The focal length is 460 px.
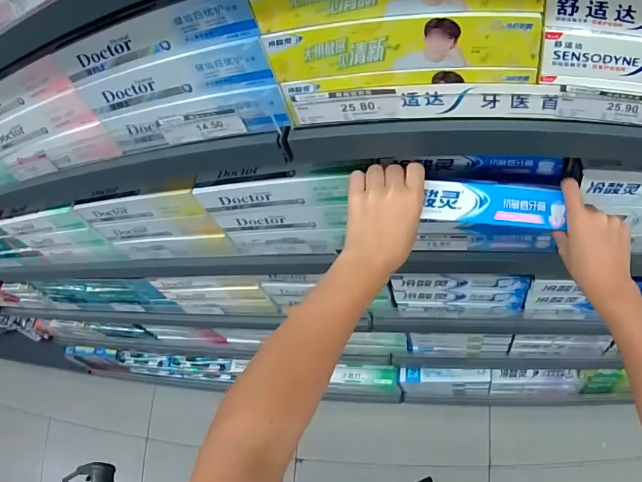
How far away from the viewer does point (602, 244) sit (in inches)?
15.08

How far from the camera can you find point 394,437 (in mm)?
1319

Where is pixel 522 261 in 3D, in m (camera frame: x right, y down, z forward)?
(0.296, 0.026, 0.629)

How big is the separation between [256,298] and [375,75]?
0.60 meters

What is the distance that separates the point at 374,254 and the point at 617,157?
294 millimetres

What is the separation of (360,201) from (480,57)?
0.18m

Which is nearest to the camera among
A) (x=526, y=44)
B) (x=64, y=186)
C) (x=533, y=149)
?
(x=526, y=44)

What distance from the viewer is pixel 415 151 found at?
495mm

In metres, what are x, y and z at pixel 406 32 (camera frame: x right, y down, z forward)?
(0.065, -0.176, 0.350)

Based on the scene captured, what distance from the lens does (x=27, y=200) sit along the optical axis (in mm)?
713

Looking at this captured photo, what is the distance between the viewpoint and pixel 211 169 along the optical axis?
1.934 ft

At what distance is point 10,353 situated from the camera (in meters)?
1.96

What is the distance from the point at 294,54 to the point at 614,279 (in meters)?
0.36

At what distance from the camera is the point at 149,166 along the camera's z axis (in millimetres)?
616

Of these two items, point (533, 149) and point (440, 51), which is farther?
point (533, 149)

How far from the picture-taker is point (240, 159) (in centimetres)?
57.6

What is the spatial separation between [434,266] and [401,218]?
10.77 inches

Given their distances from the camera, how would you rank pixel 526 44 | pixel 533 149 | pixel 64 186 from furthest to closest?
pixel 64 186
pixel 533 149
pixel 526 44

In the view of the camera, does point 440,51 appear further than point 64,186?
No

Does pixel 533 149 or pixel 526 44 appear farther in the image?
pixel 533 149

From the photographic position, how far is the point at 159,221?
2.183 feet

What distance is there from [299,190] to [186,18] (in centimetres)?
25.5

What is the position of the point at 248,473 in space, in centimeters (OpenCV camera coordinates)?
(-5.4, 15.6, 28.3)
